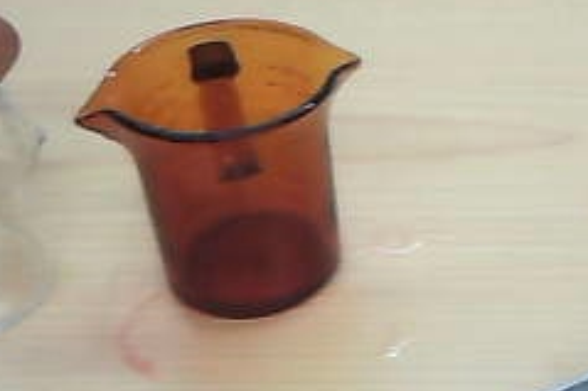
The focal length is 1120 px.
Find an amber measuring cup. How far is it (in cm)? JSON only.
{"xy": [215, 106], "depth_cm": 30.7}
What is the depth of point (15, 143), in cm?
37.2
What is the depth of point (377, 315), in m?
0.301
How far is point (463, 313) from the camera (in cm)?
30.0
